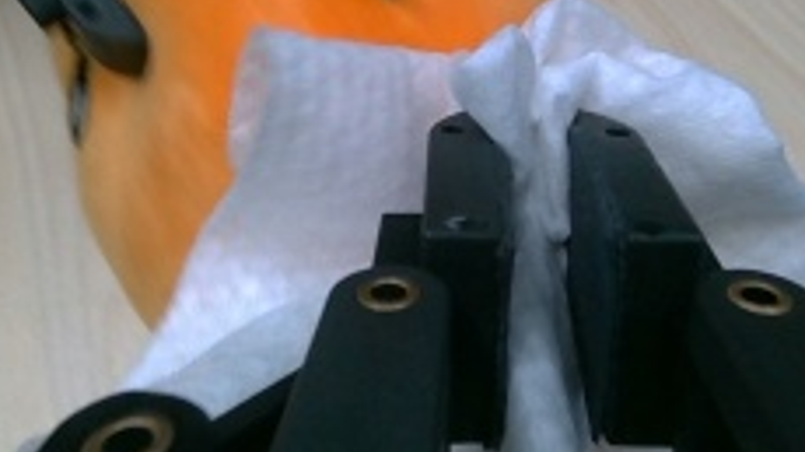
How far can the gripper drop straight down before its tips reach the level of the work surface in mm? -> 100
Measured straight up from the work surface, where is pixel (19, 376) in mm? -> 0
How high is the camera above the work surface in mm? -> 192
